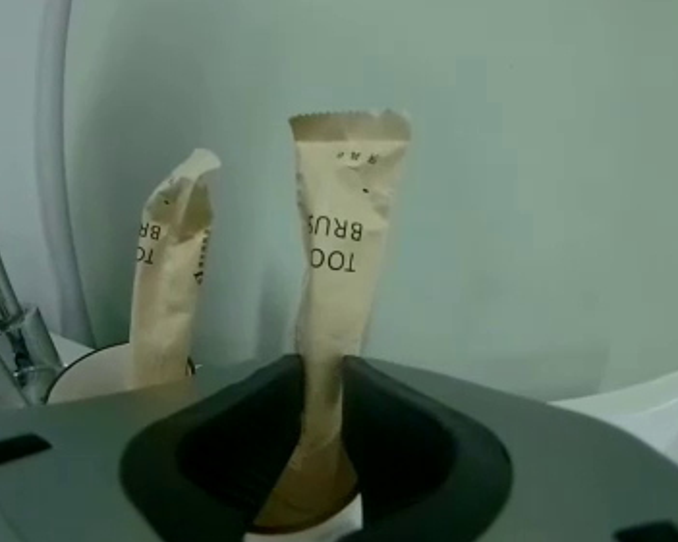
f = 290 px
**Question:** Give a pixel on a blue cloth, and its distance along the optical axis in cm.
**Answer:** no blue cloth in this image

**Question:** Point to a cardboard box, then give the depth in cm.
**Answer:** no cardboard box visible

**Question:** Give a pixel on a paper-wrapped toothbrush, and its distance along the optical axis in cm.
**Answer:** x=342, y=228, 11.0 cm

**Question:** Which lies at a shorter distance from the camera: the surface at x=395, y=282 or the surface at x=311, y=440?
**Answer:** surface at x=311, y=440

